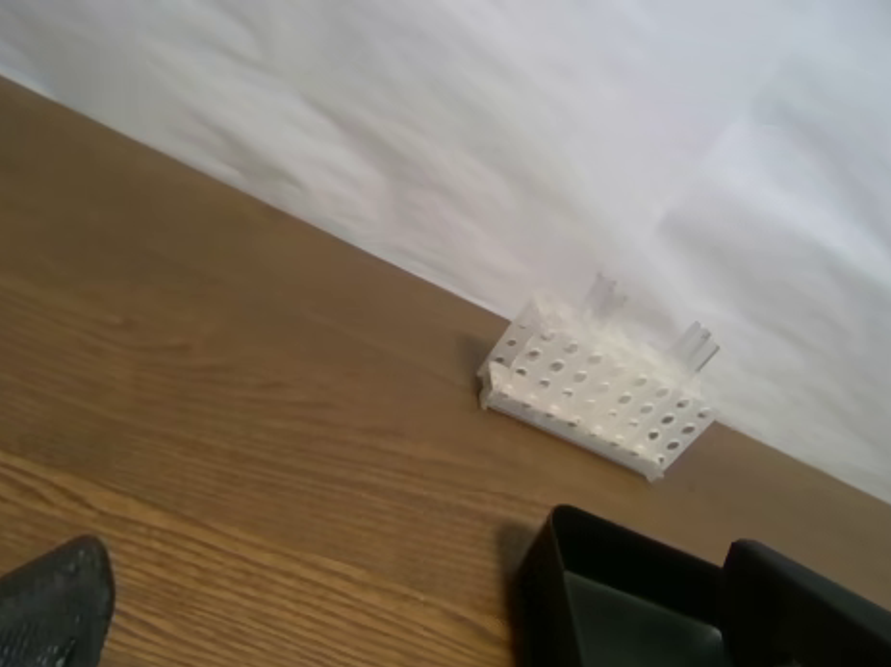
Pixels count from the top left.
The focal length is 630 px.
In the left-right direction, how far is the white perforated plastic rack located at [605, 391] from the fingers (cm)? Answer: 13.4 cm right, more or less.
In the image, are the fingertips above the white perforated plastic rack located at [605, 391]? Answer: No.
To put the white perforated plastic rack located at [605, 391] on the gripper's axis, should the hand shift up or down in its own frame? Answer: You'd move down.
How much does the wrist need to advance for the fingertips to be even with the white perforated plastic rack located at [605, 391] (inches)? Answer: Around 14.7 in forward.
